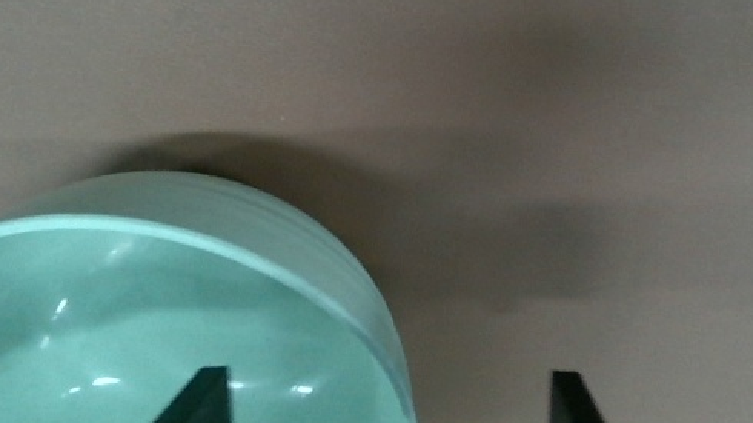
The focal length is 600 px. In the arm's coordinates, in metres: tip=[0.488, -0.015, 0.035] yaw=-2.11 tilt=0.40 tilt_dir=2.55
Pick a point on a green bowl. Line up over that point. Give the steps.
Green bowl: pixel (86, 303)
Going straight down, the gripper lands at: (403, 284)
Gap right in the image ~ -0.099 m
Gap up in the image ~ 0.006 m, ignoring height (the point only appears below the landing spot because of the viewpoint)
Image right, in the arm's axes = (cos(yaw), sin(yaw)) = (cos(-2.11), sin(-2.11)) = (-0.513, -0.858)
Image up, in the arm's axes = (-sin(yaw), cos(yaw)) = (0.858, -0.513)
Move = gap right * image right + gap up * image up = -0.099 * (-0.513, -0.858) + 0.006 * (0.858, -0.513) = (0.056, 0.082) m
New position = tip + move = (0.488, -0.015) + (0.056, 0.082) = (0.544, 0.067) m
Distance to move = sqrt(0.056**2 + 0.082**2) = 0.099 m
Lined up already (within 0.02 m)? 0.099 >= 0.02, so no
